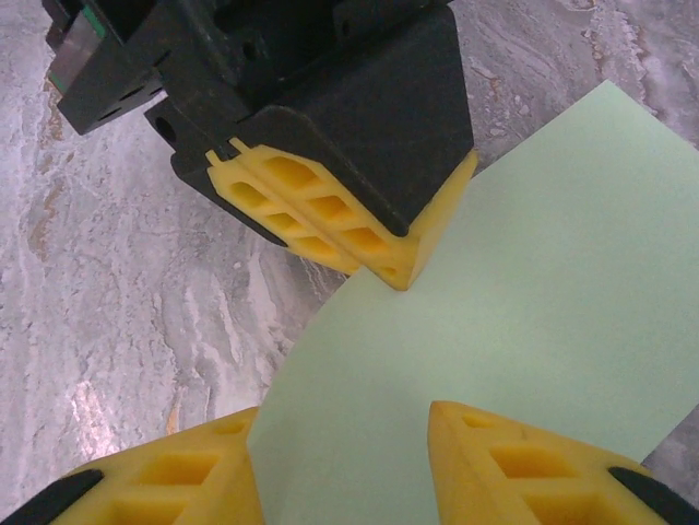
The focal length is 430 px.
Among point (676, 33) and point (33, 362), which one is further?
point (676, 33)

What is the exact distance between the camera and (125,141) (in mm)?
176

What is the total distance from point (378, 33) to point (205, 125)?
41mm

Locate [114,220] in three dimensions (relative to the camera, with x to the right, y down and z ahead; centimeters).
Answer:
(-9.1, -1.6, 16.3)

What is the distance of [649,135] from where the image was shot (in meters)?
0.171

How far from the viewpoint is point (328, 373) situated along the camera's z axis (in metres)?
0.135

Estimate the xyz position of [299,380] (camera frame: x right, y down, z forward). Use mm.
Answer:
(-16, 37, 134)

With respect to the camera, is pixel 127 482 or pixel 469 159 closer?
pixel 127 482

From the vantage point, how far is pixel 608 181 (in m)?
0.163

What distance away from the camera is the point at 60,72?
96mm

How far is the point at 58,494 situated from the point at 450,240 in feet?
0.427

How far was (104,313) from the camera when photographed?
149mm

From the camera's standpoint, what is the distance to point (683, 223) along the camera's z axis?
0.156 m

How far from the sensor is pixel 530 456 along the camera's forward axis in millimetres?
71

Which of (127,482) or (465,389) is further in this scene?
(465,389)

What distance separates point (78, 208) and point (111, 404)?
7.8 cm

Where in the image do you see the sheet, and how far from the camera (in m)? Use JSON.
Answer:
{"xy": [524, 317], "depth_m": 0.145}
